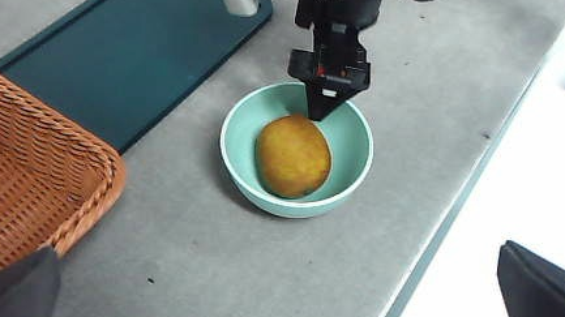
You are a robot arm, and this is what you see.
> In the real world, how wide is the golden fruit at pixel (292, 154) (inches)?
2.3 inches
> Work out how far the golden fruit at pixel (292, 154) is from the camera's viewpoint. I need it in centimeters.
47.0 centimeters
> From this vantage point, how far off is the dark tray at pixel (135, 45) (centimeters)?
59.1 centimeters
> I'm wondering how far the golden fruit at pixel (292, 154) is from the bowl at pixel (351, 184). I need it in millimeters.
52 millimeters
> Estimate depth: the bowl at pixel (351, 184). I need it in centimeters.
45.5 centimeters
